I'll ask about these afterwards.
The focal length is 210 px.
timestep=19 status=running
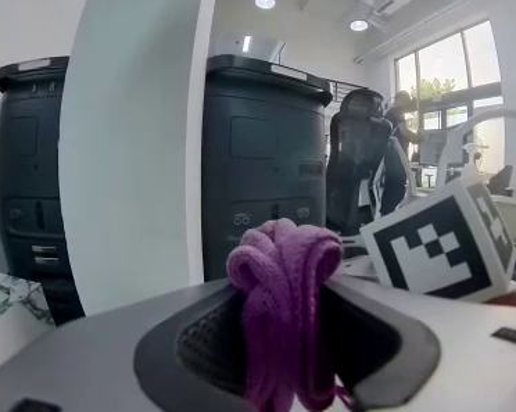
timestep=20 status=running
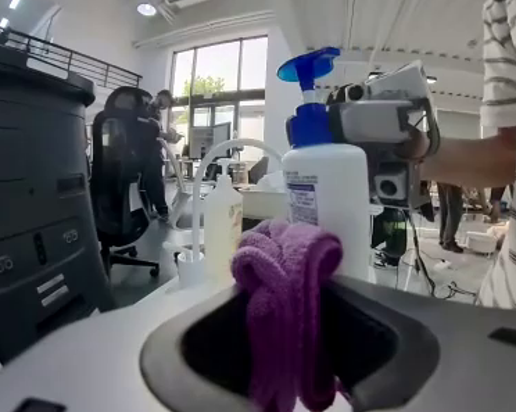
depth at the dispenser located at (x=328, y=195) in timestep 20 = 10.8 cm.
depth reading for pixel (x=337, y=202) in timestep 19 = 113.3 cm.
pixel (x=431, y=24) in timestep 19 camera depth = 263.2 cm.
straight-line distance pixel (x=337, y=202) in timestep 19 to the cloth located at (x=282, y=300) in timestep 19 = 113.3 cm.
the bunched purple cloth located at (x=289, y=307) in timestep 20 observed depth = 7.9 cm.
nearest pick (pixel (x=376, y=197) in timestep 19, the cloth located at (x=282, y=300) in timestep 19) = The cloth located at (x=282, y=300) in timestep 19.
